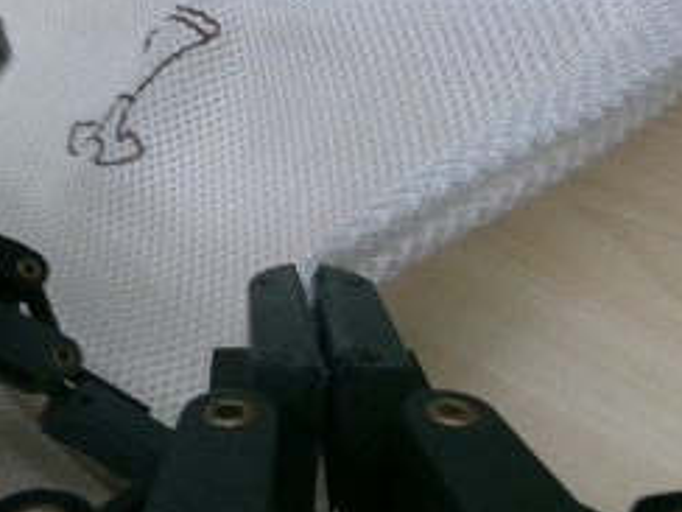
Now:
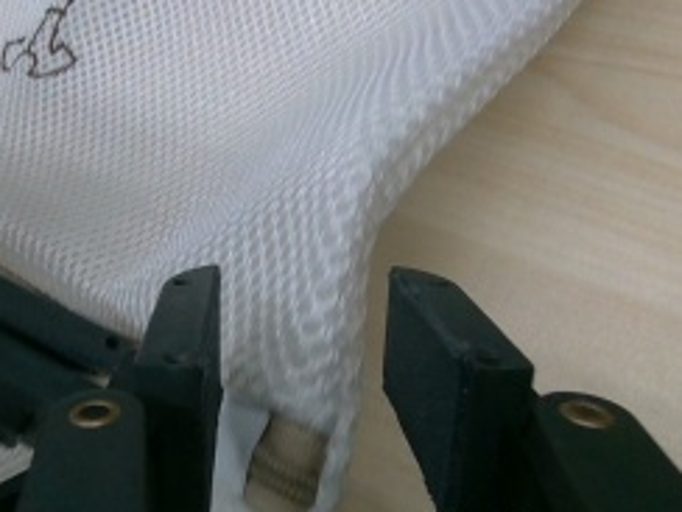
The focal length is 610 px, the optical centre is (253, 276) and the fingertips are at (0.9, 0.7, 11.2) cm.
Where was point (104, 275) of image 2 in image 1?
[158, 397]
